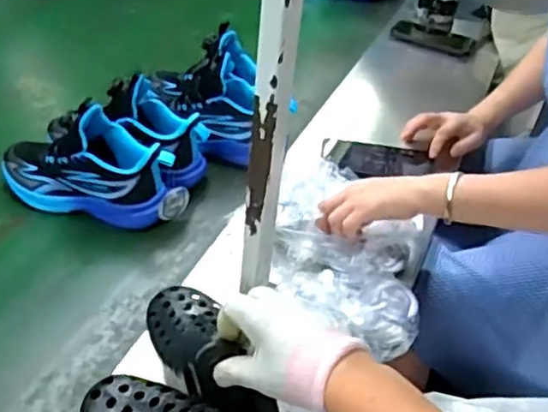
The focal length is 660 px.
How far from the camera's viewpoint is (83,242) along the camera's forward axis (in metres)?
0.848

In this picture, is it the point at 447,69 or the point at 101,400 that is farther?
the point at 447,69

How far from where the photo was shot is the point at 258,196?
61.4 cm

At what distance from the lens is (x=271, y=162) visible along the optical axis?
60.0 centimetres

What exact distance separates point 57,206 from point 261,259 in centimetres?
31.7

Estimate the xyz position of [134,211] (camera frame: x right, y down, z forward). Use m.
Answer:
(-0.178, 0.007, 0.842)

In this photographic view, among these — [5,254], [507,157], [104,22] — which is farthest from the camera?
[104,22]

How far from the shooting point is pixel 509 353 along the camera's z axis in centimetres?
90.2

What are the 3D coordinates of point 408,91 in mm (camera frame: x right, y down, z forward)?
(315, -268, 1566)

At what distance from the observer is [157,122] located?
3.030 feet

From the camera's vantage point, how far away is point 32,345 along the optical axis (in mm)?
702

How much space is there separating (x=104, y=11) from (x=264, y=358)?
1.175m

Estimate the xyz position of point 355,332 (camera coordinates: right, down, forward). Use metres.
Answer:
(0.085, 0.131, 0.689)

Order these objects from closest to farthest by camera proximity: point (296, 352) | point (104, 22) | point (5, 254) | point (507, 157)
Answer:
1. point (296, 352)
2. point (5, 254)
3. point (507, 157)
4. point (104, 22)

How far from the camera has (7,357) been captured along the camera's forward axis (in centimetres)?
68.5

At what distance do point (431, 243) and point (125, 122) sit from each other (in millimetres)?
439

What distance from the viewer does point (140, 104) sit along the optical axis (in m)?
0.920

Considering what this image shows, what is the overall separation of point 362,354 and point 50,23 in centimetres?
118.2

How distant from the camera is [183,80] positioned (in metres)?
1.059

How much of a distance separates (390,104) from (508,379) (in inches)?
32.17

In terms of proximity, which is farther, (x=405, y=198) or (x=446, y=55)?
(x=446, y=55)

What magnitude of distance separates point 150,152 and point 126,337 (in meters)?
0.231

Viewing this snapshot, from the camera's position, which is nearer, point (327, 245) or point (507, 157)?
point (327, 245)
